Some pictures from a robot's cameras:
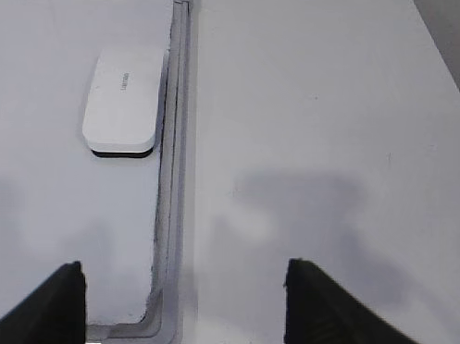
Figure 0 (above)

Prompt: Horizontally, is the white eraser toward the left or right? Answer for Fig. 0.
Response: left

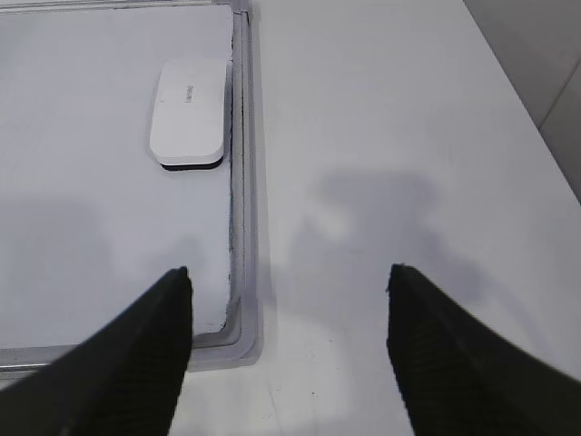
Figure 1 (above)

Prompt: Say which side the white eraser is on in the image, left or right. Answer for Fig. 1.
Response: left

